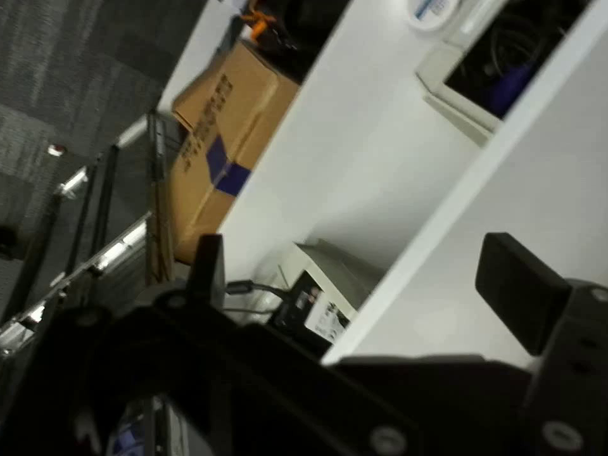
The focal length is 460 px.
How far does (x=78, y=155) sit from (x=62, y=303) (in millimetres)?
905

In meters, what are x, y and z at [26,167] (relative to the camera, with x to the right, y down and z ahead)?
(-0.944, -0.206, 1.532)

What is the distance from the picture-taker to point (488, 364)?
0.097 m

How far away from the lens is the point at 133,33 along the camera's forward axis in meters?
1.425

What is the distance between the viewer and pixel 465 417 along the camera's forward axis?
0.081 meters

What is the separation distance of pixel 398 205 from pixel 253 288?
0.783 feet

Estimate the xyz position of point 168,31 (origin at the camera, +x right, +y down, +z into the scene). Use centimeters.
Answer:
(-42.7, -61.9, 144.8)

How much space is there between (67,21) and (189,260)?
41.00 inches

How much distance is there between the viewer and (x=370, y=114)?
23.18 inches

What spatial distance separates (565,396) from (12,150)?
1.767 meters

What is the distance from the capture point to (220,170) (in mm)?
712

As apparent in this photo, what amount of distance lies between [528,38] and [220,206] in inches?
18.14

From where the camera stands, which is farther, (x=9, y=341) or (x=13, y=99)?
(x=13, y=99)

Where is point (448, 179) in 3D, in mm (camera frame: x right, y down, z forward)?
(201, -68, 663)

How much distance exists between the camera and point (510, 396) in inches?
3.38

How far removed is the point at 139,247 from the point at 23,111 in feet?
3.221

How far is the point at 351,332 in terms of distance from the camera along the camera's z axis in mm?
335

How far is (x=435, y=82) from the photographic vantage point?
539mm

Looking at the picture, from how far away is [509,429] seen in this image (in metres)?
0.078

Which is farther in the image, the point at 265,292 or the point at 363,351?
the point at 265,292

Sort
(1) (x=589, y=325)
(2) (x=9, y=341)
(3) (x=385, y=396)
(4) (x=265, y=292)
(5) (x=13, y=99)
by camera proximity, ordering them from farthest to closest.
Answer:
(5) (x=13, y=99) > (2) (x=9, y=341) > (4) (x=265, y=292) > (1) (x=589, y=325) > (3) (x=385, y=396)

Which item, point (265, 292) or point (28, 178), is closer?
point (265, 292)

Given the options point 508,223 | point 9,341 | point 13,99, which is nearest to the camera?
point 508,223
